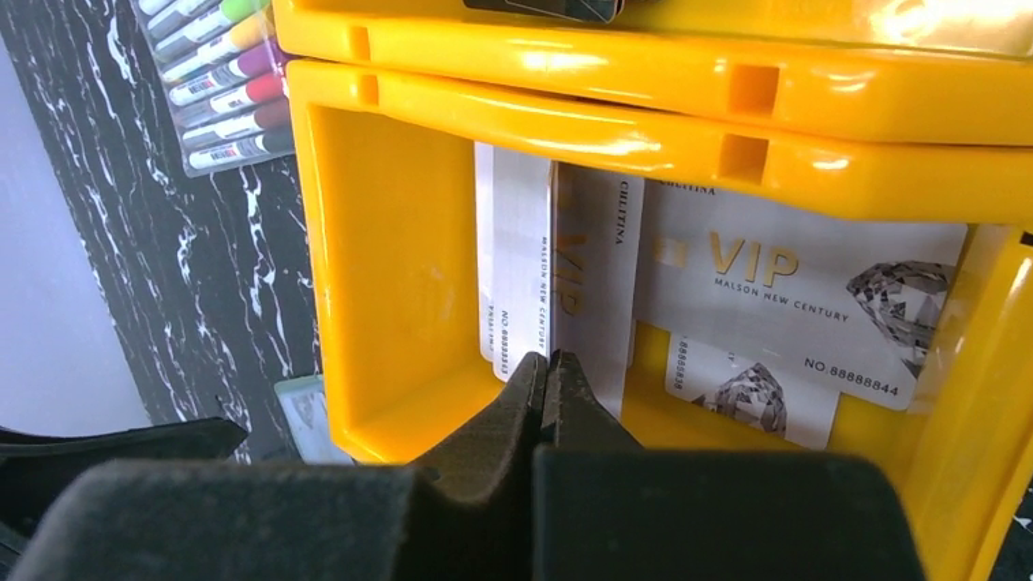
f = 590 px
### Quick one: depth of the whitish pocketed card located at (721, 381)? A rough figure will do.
189 mm

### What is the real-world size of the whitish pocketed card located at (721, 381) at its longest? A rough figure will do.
52 mm

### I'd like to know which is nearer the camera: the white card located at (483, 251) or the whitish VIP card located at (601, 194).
the whitish VIP card

